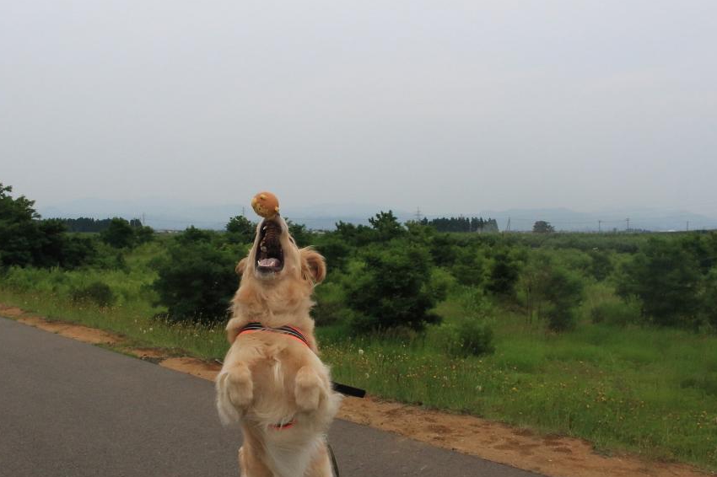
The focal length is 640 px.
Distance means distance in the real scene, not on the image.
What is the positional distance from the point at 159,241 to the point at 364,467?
5020 cm

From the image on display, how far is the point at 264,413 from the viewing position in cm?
311

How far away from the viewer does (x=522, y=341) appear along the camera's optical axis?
13.0m

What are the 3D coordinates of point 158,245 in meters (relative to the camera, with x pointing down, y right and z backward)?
(0.57, -15.56, -48.69)

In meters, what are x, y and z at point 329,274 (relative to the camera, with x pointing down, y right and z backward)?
(1.10, -0.90, -19.44)

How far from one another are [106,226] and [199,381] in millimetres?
46194

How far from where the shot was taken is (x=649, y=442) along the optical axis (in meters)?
6.03

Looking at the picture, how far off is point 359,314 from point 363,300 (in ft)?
1.09

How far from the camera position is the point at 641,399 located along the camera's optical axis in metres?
8.11

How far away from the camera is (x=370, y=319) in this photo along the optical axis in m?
13.3

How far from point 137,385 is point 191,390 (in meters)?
0.77

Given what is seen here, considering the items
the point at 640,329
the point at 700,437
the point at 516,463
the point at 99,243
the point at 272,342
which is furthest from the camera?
the point at 99,243

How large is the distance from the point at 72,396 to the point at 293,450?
16.1 ft

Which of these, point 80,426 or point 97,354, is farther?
point 97,354

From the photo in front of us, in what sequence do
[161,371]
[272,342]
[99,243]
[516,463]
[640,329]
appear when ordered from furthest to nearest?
[99,243]
[640,329]
[161,371]
[516,463]
[272,342]

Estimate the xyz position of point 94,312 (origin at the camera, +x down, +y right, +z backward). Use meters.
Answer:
(1.65, -5.89, -13.91)

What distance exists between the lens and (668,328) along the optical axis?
46.5 feet

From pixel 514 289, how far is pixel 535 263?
159 centimetres

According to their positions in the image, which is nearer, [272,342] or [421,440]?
[272,342]

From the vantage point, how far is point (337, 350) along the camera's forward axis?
36.0ft

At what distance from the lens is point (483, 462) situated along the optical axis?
5.25 metres

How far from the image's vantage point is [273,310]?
10.9 ft

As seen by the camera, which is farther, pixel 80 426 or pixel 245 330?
pixel 80 426
